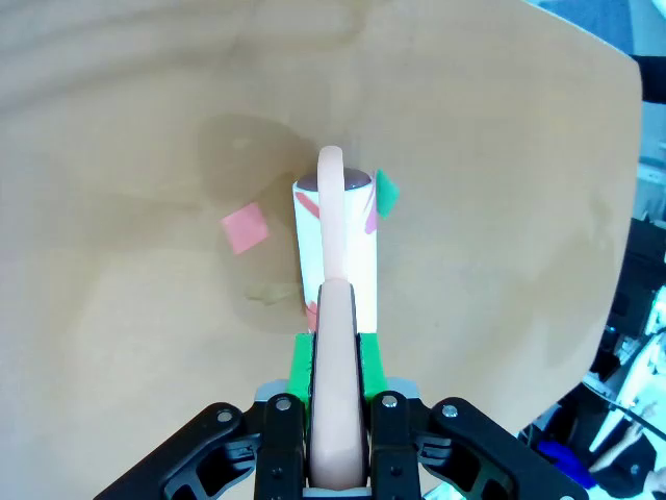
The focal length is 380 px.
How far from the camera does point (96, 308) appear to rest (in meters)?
0.186

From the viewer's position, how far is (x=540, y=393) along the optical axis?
50.3 centimetres

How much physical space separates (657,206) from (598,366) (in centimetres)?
171.6

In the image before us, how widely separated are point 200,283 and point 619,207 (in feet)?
1.893

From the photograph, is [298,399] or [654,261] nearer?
[298,399]

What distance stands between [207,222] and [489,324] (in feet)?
0.956

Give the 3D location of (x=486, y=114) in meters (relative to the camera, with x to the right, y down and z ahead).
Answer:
(0.123, -0.113, 0.270)

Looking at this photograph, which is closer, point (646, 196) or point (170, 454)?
point (170, 454)

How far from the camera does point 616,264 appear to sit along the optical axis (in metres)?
0.512

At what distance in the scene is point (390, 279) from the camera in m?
0.277

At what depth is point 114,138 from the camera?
0.542 feet

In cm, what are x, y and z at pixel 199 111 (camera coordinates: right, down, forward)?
(-7.0, -7.6, 18.1)

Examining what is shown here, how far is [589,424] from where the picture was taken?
1.471 m

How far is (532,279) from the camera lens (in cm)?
37.4

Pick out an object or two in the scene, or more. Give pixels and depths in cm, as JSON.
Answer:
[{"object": "pink paper scrap", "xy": [245, 226], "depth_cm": 21.4}, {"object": "lint roller", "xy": [335, 245], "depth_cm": 16.0}, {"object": "reddish-brown table", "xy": [500, 208], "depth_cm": 31.1}]

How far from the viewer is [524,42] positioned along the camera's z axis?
267 millimetres

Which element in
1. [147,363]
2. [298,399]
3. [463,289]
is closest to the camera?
[298,399]

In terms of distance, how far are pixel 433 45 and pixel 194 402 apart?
0.298 m
